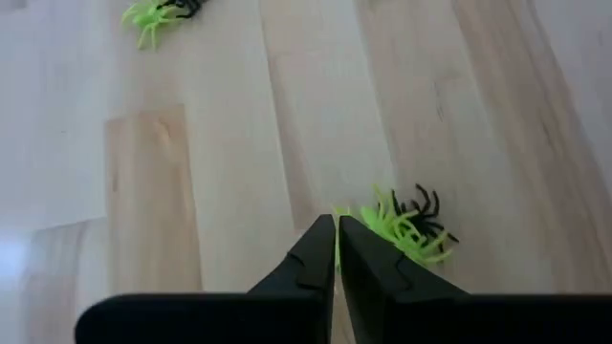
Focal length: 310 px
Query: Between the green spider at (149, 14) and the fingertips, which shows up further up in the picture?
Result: The green spider at (149, 14) is further up in the picture.
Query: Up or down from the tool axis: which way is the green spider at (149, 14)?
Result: It's up in the gripper's frame.
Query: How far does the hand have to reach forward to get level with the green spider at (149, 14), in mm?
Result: Around 83 mm forward.
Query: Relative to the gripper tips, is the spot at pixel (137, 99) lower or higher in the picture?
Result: In the picture, the spot at pixel (137, 99) appears higher than the gripper tips.
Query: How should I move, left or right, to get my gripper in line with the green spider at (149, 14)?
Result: Hmm, left.
